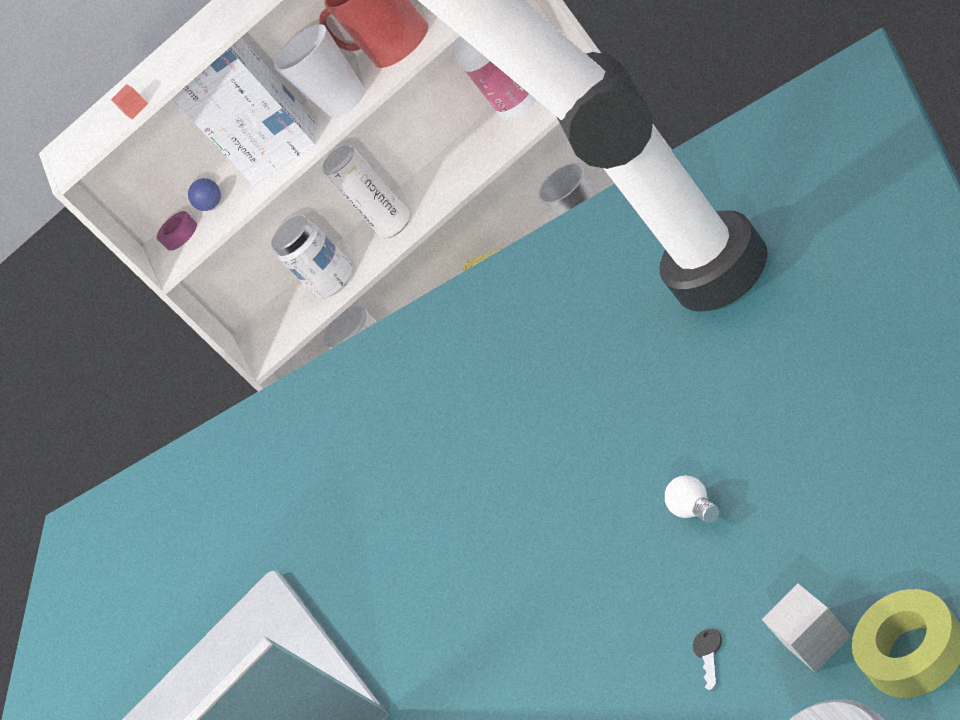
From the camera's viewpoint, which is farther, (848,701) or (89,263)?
(89,263)

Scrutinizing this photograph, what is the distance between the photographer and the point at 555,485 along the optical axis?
1290 millimetres

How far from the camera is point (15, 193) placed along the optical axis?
4.126m

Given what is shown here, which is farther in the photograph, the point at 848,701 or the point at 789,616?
the point at 789,616

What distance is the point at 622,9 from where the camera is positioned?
314.9cm

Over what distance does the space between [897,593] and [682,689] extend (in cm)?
15.9

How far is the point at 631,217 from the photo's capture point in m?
1.465

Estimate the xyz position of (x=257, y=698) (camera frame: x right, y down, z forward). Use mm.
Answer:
(-140, 213, 1064)

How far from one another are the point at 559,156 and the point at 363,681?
1297mm

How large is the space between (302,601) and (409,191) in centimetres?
105.5

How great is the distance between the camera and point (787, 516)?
44.37 inches

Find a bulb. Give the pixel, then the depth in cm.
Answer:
(690, 499), 115.8 cm

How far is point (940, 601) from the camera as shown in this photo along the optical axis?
3.229 ft

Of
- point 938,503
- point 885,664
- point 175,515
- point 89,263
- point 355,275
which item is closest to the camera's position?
point 885,664

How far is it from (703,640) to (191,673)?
0.488 metres

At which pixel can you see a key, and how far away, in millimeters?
(708,653), 1086 millimeters

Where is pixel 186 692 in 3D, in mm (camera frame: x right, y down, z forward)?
(-239, 271, 1377)

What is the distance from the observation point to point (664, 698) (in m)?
1.087

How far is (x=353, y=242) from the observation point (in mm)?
2339
